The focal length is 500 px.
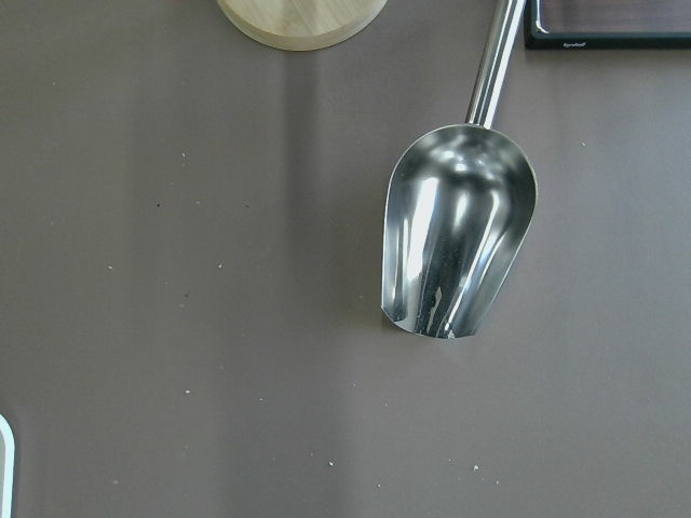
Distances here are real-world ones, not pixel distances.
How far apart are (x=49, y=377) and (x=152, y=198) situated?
0.157 meters

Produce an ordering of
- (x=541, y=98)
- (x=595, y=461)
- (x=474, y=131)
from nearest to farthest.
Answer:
(x=474, y=131), (x=595, y=461), (x=541, y=98)

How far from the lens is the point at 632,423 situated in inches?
13.82

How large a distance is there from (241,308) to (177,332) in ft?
0.170

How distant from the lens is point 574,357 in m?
0.357

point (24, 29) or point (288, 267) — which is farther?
point (24, 29)

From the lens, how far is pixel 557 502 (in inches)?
13.76

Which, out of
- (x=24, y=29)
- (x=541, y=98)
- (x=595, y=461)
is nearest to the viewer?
(x=595, y=461)

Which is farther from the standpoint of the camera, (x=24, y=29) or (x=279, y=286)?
(x=24, y=29)

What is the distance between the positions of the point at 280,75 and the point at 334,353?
0.717 ft

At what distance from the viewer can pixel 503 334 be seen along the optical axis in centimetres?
36.2

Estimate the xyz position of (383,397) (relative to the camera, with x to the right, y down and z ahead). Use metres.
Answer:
(0.027, 0.102, 0.363)

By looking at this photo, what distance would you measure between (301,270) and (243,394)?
0.101 m

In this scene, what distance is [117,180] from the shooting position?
390mm

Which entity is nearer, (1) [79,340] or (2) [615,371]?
(2) [615,371]

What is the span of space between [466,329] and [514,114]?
166 mm

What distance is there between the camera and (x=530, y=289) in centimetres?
36.4

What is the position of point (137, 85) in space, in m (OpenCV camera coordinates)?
(-0.166, -0.136, 0.396)

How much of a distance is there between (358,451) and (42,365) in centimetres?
24.9

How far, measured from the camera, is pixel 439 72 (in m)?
0.382

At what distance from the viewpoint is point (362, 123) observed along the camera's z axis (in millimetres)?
382

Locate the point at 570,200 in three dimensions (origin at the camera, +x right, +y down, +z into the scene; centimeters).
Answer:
(16.5, -4.2, 36.7)

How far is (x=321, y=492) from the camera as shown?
36.0cm
